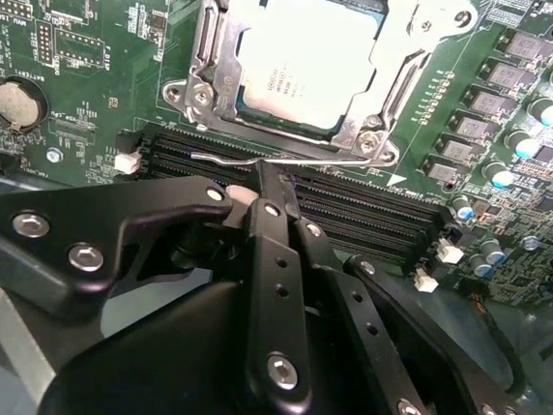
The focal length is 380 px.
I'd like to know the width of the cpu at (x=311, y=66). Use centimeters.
4.9 cm.
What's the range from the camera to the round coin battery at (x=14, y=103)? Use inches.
6.5 in.
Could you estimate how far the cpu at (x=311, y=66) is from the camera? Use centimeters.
14.0 cm.
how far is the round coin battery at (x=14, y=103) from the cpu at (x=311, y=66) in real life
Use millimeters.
127 mm.
